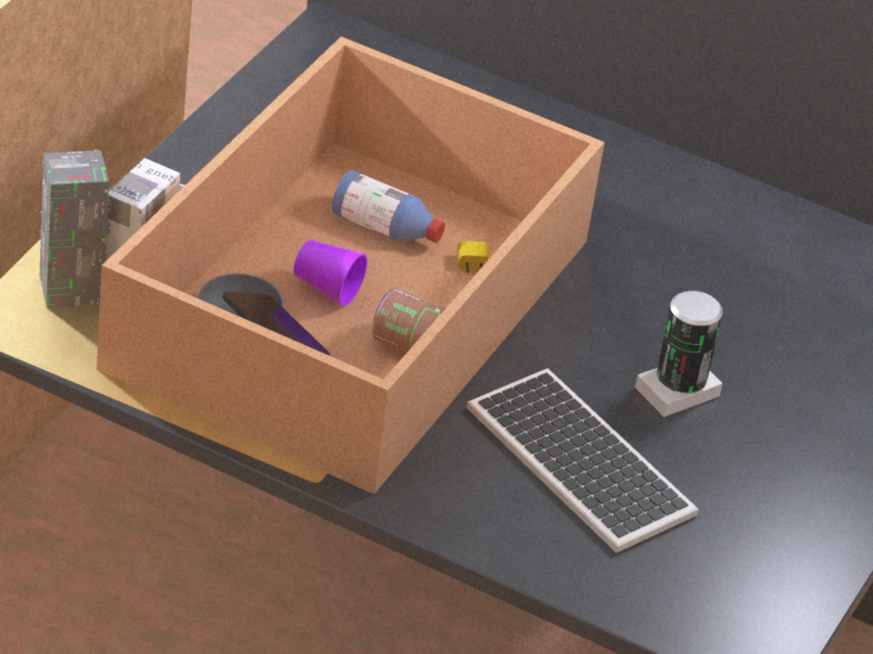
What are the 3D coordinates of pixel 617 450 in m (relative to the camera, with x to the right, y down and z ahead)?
(0.226, 0.154, 3.865)

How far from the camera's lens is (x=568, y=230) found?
4.104 m

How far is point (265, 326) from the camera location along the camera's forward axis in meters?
3.885

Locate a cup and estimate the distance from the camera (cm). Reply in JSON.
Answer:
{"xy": [331, 270], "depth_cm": 399.9}

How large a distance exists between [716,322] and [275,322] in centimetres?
55.4

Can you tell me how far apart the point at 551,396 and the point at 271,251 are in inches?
17.66

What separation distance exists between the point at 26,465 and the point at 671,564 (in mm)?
1381

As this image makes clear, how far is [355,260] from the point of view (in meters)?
3.999

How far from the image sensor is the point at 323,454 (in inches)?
148.96

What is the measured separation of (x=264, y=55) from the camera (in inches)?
175.26

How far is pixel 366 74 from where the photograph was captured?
165.70 inches

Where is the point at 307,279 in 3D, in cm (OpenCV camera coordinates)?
(-16.7, -6.2, 402.3)

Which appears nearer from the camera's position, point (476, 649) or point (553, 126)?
point (553, 126)

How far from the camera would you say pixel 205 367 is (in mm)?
3799

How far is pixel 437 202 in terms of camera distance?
423.0 centimetres

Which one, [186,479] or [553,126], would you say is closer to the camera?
[553,126]

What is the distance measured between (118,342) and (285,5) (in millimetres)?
2046

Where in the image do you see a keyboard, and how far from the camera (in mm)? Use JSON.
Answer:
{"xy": [582, 460], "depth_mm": 3844}
